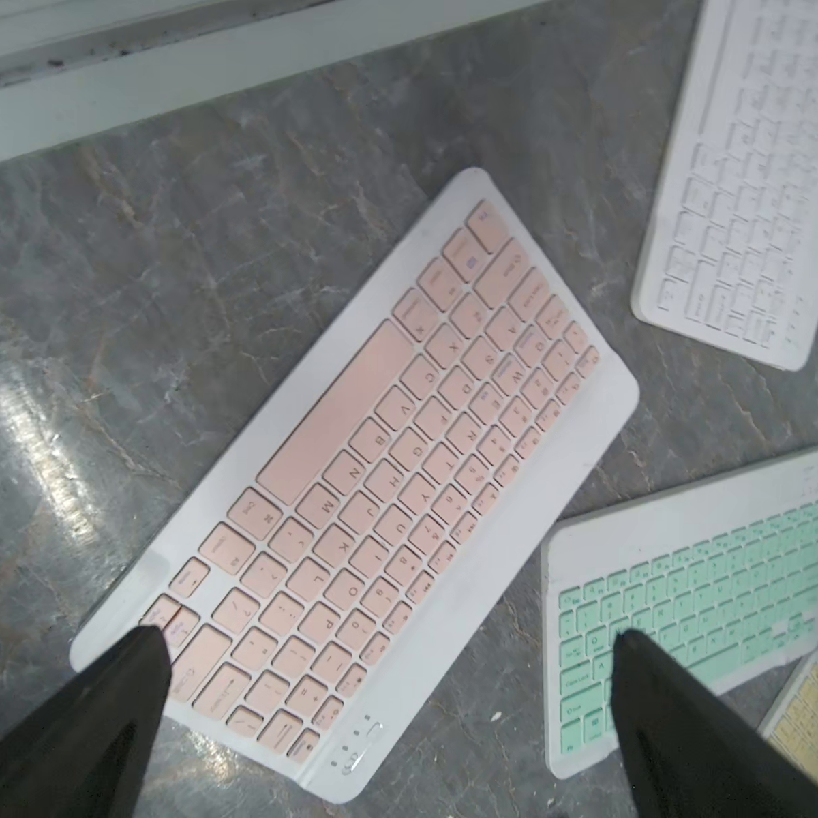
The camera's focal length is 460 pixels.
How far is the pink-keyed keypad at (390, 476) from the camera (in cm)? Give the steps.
Actual span ~ 23.1 cm
Edge pixels: (200, 714), (547, 281)
Span in pixels = sqrt((547 - 200)**2 + (714 - 281)**2) = 555 px
Distance = focal length * actual span / span in pixels = 460 * 23.1 / 555 = 19.1 cm
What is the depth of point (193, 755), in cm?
19.2
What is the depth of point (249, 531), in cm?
18.3
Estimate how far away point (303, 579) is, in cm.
19.4
